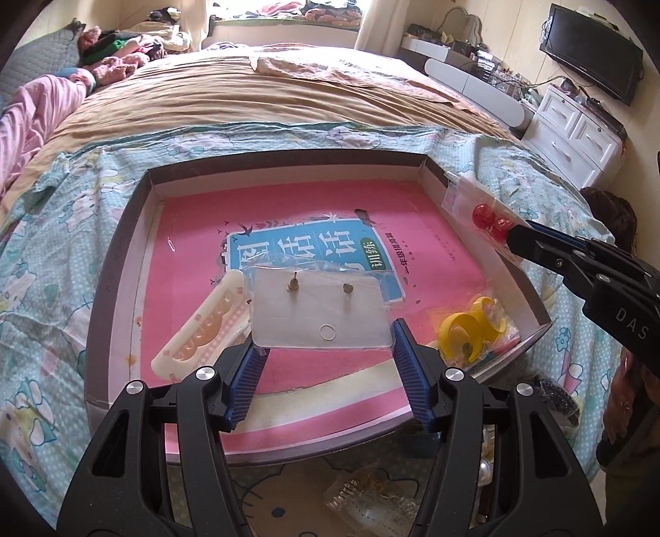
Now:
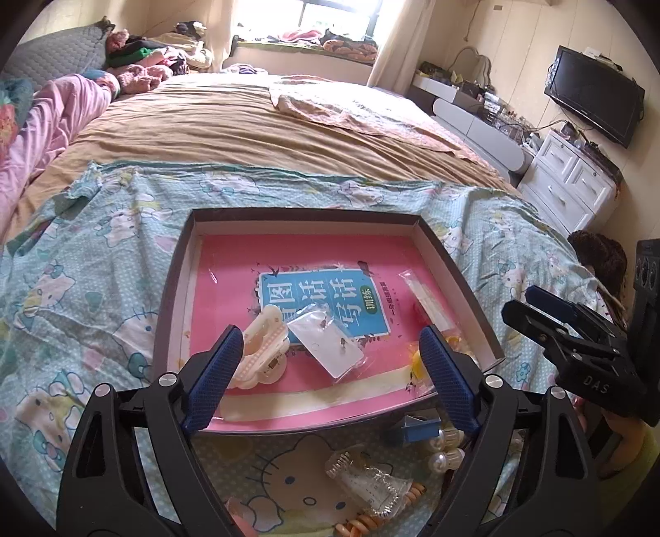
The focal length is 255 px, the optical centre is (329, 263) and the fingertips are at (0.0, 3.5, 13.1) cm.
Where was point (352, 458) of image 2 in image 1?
[362, 486]
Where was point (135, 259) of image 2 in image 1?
[92, 239]
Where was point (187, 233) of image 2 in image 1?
[140, 197]
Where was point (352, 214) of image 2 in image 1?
[343, 153]
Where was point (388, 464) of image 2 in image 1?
[412, 480]
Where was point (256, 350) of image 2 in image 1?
[213, 337]
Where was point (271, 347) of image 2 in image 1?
[232, 331]
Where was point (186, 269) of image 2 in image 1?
[139, 241]
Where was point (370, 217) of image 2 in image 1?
[365, 157]
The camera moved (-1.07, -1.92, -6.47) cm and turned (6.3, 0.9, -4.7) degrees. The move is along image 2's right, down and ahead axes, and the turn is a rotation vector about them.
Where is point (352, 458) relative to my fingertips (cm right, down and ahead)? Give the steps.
In image 1: (362, 486)
Lens distortion: too large to triangulate
Depth ≈ 14.0 cm
Right of the camera ≈ 1.6 cm
Down from the camera ≈ 13.6 cm
Offset = (right, down, depth) − fingertips = (1.6, 13.6, 14.0) − (0.0, 3.5, 13.1) = (1.6, 10.1, 0.9) cm
Would closing now pinch that exact spot? no
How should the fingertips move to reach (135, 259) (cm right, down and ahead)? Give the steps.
In image 1: (92, 239)
Lens distortion: too large to triangulate
Depth ≈ 22.8 cm
Right of the camera ≈ -22.0 cm
Down from the camera ≈ -0.5 cm
Offset = (right, down, depth) − fingertips = (-22.0, -0.5, 22.8) − (0.0, 3.5, 13.1) = (-22.0, -4.0, 9.7) cm
Would closing now pinch that exact spot? no
